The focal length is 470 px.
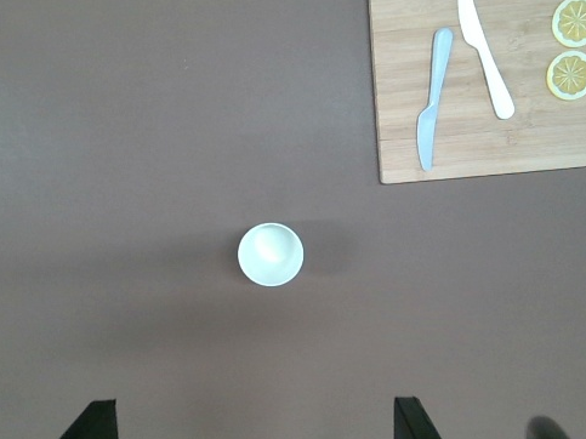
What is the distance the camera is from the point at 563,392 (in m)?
0.651

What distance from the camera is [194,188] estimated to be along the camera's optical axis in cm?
62.5

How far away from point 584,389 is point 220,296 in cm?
52.5

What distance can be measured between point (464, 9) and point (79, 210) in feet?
1.827

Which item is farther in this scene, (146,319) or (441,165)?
(146,319)

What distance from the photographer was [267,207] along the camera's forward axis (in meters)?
0.627

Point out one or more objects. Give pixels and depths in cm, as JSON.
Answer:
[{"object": "wooden cutting board", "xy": [507, 124], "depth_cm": 59.8}]

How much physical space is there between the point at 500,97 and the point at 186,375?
1.830 feet

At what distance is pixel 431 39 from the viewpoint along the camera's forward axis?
0.587m

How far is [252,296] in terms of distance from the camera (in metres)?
0.640

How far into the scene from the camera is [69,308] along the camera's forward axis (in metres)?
0.645

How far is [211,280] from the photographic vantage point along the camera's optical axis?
0.639m

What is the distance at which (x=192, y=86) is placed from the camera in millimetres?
609

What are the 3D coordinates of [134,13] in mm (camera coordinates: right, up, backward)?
(-202, 262, -599)

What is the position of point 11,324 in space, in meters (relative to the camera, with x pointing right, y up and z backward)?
(-0.398, -0.148, -0.648)

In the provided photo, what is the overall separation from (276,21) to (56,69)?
11.47 inches

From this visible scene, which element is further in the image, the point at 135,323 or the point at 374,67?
the point at 135,323

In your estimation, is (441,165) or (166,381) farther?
(166,381)
